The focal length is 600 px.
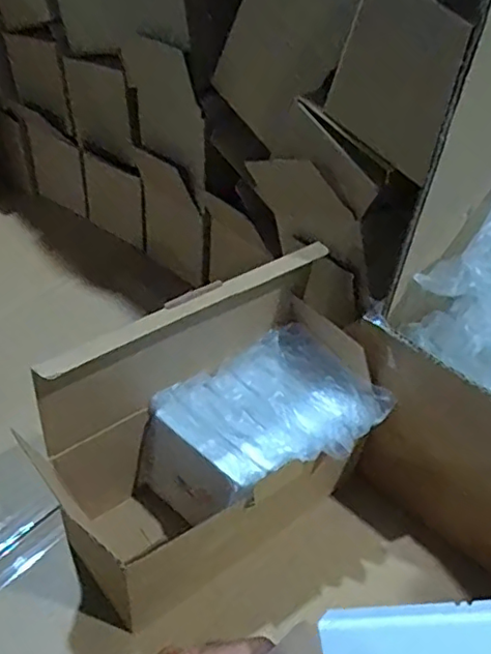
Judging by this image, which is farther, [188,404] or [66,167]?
[66,167]

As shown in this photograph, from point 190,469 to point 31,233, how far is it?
1.389 ft

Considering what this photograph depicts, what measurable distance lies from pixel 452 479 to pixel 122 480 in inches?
9.18

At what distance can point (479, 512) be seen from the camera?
42.0 centimetres

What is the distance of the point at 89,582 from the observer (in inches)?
16.19

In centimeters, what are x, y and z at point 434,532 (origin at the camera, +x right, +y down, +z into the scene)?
(13.8, 15.1, 44.7)

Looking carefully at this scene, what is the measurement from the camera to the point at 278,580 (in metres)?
0.429

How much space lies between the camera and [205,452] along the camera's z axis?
15.39 inches

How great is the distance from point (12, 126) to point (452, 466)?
631mm

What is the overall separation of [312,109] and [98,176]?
324 millimetres

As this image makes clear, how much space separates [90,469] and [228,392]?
110mm

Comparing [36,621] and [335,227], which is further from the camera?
[335,227]

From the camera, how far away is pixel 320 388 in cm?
43.2

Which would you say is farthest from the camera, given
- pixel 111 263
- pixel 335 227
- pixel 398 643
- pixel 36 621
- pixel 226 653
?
pixel 111 263

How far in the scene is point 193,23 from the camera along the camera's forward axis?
19.87 inches

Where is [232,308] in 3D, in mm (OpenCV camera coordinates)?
(-9, -11, 397)

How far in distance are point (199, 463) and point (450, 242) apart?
0.234 metres

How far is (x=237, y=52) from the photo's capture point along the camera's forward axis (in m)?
0.501

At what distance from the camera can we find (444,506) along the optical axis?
1.427 feet

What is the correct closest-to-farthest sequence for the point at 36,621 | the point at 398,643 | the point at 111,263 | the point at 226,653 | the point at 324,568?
the point at 398,643, the point at 226,653, the point at 36,621, the point at 324,568, the point at 111,263

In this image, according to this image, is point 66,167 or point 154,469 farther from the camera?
point 66,167

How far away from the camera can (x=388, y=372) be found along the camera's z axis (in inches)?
16.52

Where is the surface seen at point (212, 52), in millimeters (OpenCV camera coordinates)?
(-28, -224, 506)
